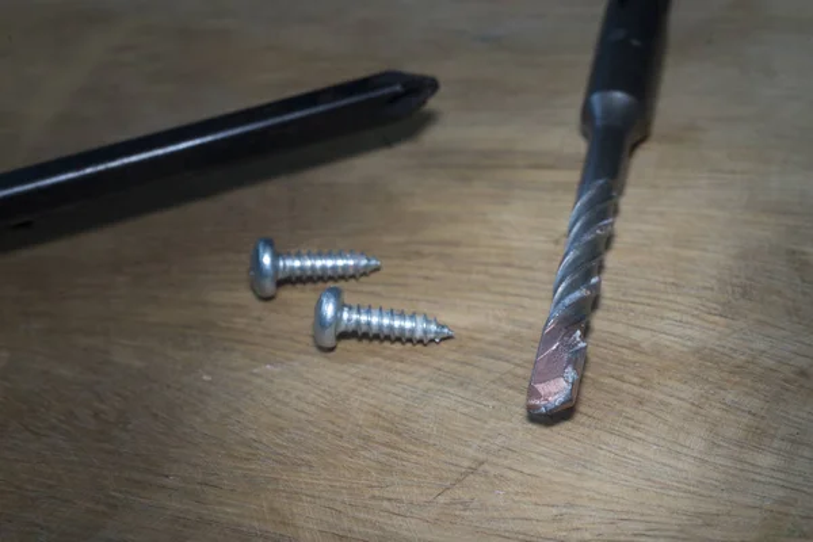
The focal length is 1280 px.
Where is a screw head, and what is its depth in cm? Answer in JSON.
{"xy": [327, 317], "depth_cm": 16.2}
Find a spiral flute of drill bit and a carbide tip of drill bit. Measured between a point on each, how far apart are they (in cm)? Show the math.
Spiral flute of drill bit: pixel (572, 301), depth ≈ 15.8 cm
Carbide tip of drill bit: pixel (557, 369), depth ≈ 15.3 cm
Offset in the image plane ≈ 0.8 cm
Depth offset = 15.8 - 15.3 = 0.5 cm
Distance = √(offset in the image plane² + depth offset²) = √(0.8² + 0.5²) = 0.9 cm
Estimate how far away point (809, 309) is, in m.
0.164
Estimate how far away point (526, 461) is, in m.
0.156
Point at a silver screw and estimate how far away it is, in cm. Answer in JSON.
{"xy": [370, 321], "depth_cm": 16.3}
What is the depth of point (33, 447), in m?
0.160
